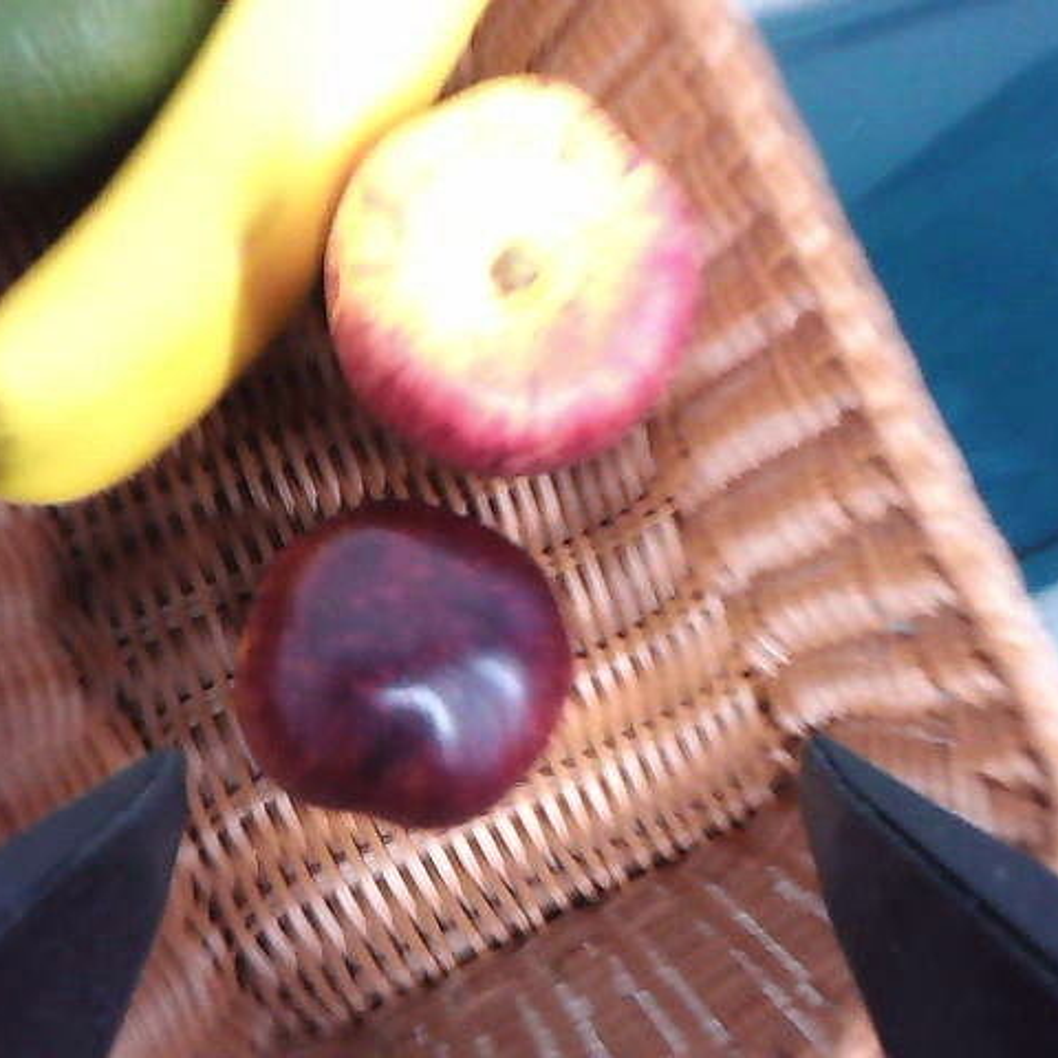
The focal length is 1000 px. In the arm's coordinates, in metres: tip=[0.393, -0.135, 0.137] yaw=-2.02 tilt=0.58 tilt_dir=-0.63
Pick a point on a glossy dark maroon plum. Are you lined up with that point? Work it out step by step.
Glossy dark maroon plum: pixel (404, 662)
Spot straight below the gripper: (475, 766)
Gap right in the image ≈ -0.012 m
Gap up in the image ≈ 0.016 m
Image right, in the arm's axes = (cos(yaw), sin(yaw)) = (cos(-2.02), sin(-2.02)) = (-0.434, -0.901)
Image up, in the arm's axes = (-sin(yaw), cos(yaw)) = (0.901, -0.434)
Move = gap right × image right + gap up × image up = -0.012 × (-0.434, -0.901) + 0.016 × (0.901, -0.434) = (0.020, 0.004) m
New position = tip + move = (0.393, -0.135) + (0.020, 0.004) = (0.413, -0.131) m
Distance to move = √(0.020² + 0.004²) = 0.02040 m
Lined up (within 0.02 m)? 0.02040 ≥ 0.02, so no
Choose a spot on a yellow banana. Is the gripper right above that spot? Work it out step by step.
Yellow banana: pixel (159, 254)
Spot straight below the gripper: (475, 766)
Gap right in the image ≈ -0.057 m
Gap up in the image ≈ 0.090 m
Image right, in the arm's axes = (cos(yaw), sin(yaw)) = (cos(-2.02), sin(-2.02)) = (-0.434, -0.901)
Image up, in the arm's axes = (-sin(yaw), cos(yaw)) = (0.901, -0.434)
Move = gap right × image right + gap up × image up = -0.057 × (-0.434, -0.901) + 0.090 × (0.901, -0.434) = (0.106, 0.012) m
New position = tip + move = (0.393, -0.135) + (0.106, 0.012) = (0.499, -0.123) m
Distance to move = √(0.106² + 0.012²) = 0.107 m
Lined up (within 0.02 m)? 0.107 ≥ 0.02, so no
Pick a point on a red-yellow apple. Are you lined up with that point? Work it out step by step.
Red-yellow apple: pixel (508, 270)
Spot straight below the gripper: (475, 766)
Gap right in the image ≈ 0.005 m
Gap up in the image ≈ 0.082 m
Image right, in the arm's axes = (cos(yaw), sin(yaw)) = (cos(-2.02), sin(-2.02)) = (-0.434, -0.901)
Image up, in the arm's axes = (-sin(yaw), cos(yaw)) = (0.901, -0.434)
Move = gap right × image right + gap up × image up = 0.005 × (-0.434, -0.901) + 0.082 × (0.901, -0.434) = (0.072, -0.040) m
New position = tip + move = (0.393, -0.135) + (0.072, -0.040) = (0.465, -0.175) m
Distance to move = √(0.072² + (-0.040)²) = 0.082 m
Lined up (within 0.02 m)? 0.082 ≥ 0.02, so no
